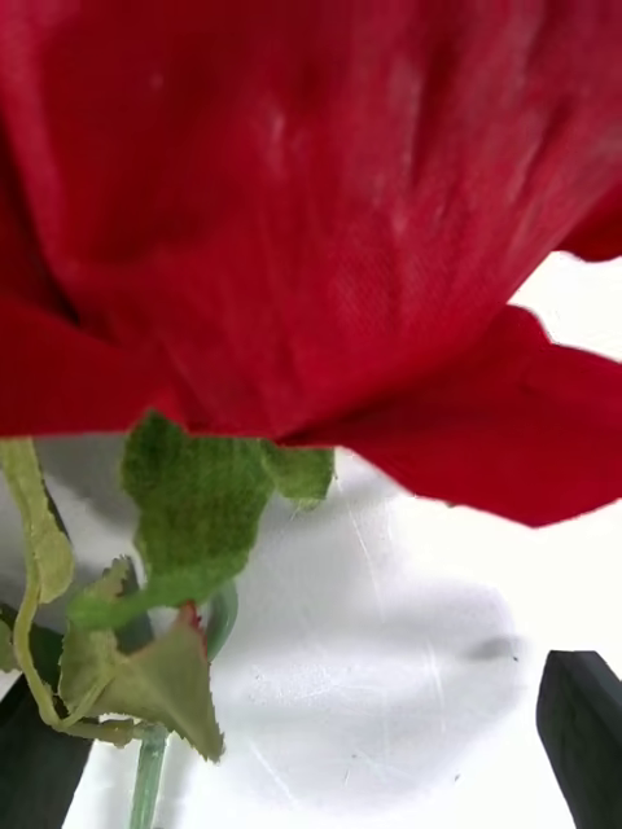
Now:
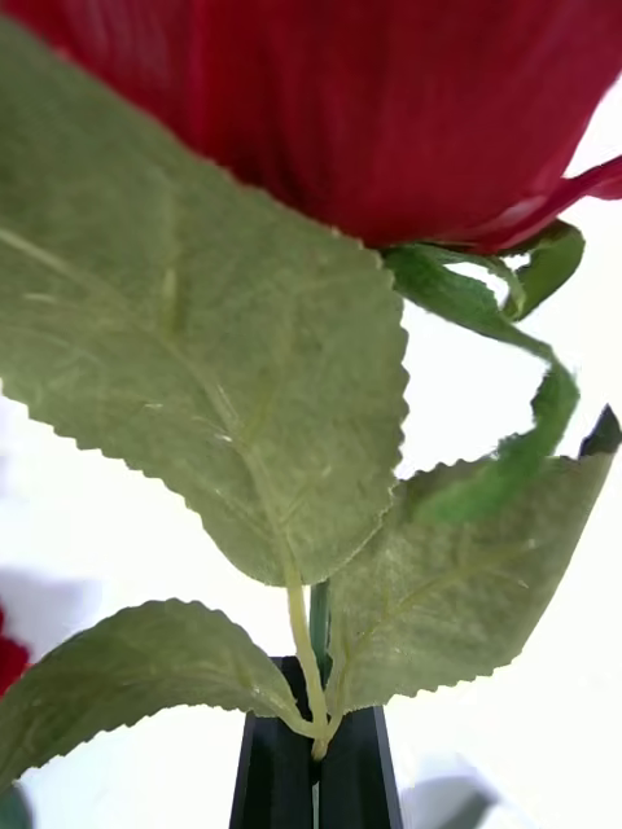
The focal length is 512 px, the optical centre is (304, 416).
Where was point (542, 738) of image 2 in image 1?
out of view
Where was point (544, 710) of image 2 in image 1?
out of view
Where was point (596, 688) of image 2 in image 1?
out of view
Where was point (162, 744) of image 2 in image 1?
[281, 810]
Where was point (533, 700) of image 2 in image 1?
out of view
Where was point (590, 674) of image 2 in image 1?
out of view
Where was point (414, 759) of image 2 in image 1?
out of view
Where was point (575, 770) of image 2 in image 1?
out of view
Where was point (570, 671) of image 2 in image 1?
out of view
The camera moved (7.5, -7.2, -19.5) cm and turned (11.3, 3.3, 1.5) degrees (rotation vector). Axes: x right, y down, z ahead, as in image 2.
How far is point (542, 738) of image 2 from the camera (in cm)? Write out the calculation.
Match in image 1: out of view, so can't triangulate
Estimated depth: about 32.0 cm
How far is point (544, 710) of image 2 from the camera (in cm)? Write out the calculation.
Match in image 1: out of view, so can't triangulate
Estimated depth: about 31.7 cm
